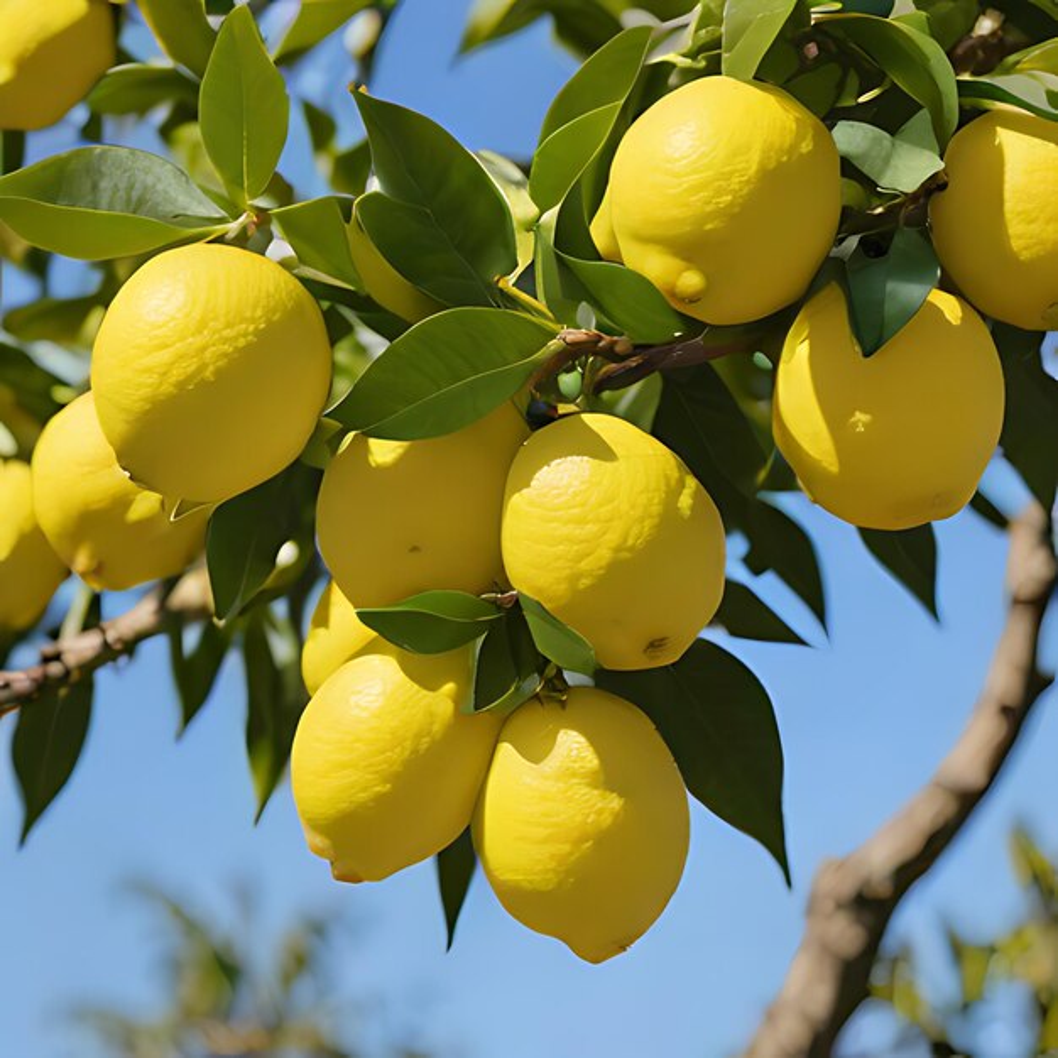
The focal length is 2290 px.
Guess how far the green leaf seen at (717,737) is from the lens. Report lengths in cm.
about 73.1 centimetres
Of the two, the spot at pixel (234,166) and the spot at pixel (0,453), which is closest to the camera?
the spot at pixel (234,166)
The green leaf seen at (717,737) to the lemon seen at (582,820), how far (cm)?
about 9.2 centimetres
If I drew a straight line from the spot at pixel (0,453) to the spot at pixel (234,166), how long would it be (cm)?
about 27.1 centimetres
Range to the spot at pixel (163,294) (cm)?
about 66.7 centimetres
